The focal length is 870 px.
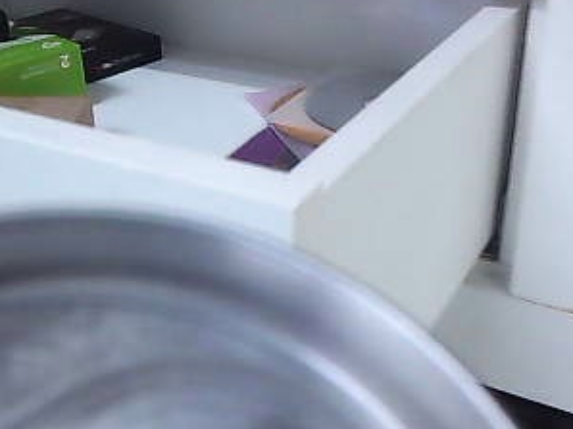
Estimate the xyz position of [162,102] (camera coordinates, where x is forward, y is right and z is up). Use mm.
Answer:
(614, -88, 79)

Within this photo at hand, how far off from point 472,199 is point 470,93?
0.243 feet

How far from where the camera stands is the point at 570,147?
47.6cm

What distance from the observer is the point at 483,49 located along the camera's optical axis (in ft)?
1.376

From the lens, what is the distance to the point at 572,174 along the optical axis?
1.581 feet

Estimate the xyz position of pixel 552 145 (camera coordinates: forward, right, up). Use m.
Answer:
(0.480, 0.142, 0.037)

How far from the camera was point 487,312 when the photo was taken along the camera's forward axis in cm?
54.9

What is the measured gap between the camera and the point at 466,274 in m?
0.504

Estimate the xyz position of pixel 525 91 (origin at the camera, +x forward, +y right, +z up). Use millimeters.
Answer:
(473, 127, 66)

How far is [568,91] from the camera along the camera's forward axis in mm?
463

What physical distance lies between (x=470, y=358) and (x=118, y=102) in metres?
0.296

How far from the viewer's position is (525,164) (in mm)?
492

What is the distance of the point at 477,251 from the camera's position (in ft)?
1.692

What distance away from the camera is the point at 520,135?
48.6 cm
